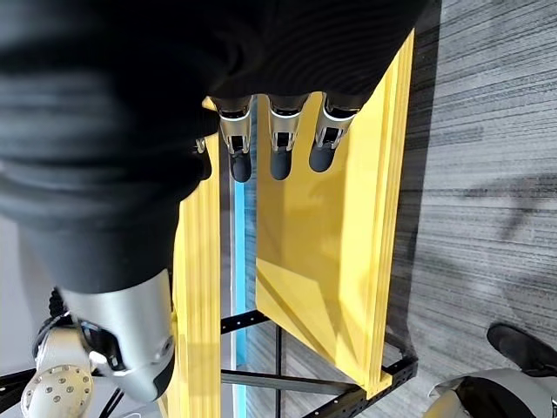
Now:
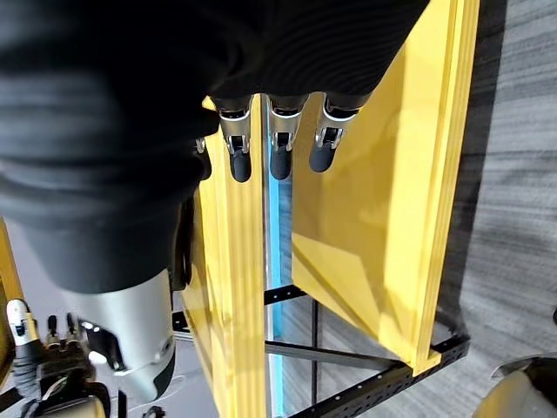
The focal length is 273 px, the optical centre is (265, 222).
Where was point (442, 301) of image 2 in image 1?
[392, 324]
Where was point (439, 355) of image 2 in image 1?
[391, 377]
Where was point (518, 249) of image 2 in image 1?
[453, 275]
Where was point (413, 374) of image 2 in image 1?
[367, 397]
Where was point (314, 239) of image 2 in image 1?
[277, 265]
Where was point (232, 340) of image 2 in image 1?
[186, 370]
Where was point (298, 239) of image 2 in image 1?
[262, 265]
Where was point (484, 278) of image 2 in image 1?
[426, 301]
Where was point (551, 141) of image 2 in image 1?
[475, 182]
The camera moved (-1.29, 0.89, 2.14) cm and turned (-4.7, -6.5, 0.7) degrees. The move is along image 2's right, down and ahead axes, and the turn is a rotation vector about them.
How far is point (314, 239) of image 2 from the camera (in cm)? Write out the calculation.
In image 1: (277, 265)
Lens distortion: small
Corrected for the turn = (277, 265) rotated by (4.7, 6.5, -0.7) degrees = (308, 242)
Shift in x = 308 - 314 = -6 px, too small to triangulate
Estimated depth ≈ 66.9 cm
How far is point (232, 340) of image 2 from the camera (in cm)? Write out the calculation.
In image 1: (186, 370)
Lens distortion: small
Corrected for the turn = (186, 370) rotated by (4.7, 6.5, -0.7) degrees = (223, 340)
Shift in x = 223 - 232 = -9 px, too small to triangulate
Estimated depth ≈ 28.7 cm
